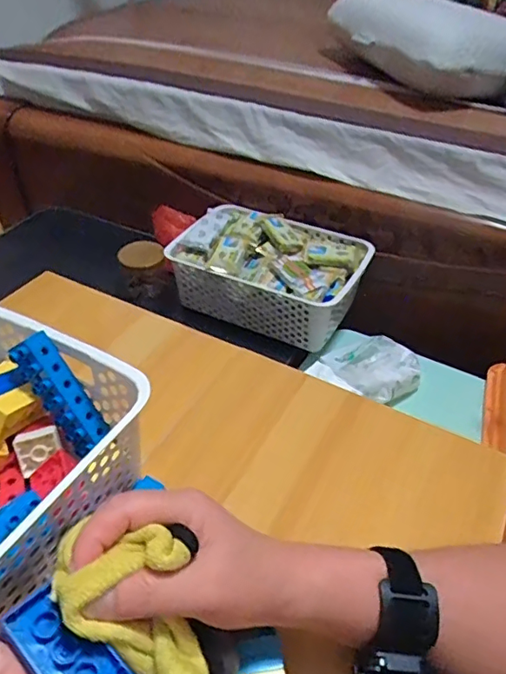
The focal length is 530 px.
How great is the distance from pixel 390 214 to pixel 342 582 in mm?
720

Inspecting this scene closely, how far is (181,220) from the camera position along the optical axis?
105.2 centimetres

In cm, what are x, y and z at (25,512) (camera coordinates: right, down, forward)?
(-14.6, 11.3, 33.9)

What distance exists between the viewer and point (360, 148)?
0.914 metres

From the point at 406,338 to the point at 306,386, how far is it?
570mm

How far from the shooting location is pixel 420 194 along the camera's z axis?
35.27 inches

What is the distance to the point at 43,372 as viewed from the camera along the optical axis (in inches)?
16.63

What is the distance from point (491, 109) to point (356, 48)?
11.93 inches

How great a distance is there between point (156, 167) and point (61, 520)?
2.792 ft

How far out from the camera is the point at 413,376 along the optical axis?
0.806 m

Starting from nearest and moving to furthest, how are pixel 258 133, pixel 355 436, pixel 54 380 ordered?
1. pixel 54 380
2. pixel 355 436
3. pixel 258 133

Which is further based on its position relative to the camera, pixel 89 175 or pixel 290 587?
pixel 89 175

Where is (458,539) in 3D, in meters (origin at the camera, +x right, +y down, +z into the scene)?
(0.220, 0.217, 0.566)

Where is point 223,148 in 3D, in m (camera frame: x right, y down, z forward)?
(-0.056, -0.362, 1.011)

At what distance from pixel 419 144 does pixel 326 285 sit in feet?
0.975

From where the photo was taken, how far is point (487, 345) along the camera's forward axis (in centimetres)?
100.7

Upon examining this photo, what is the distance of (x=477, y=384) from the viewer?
0.875 metres

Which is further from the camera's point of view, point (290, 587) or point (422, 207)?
point (422, 207)

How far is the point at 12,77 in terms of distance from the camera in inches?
48.36

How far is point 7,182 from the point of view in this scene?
126.7 centimetres

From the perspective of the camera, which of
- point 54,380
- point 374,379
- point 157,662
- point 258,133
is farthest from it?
point 258,133

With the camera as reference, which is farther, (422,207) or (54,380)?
(422,207)
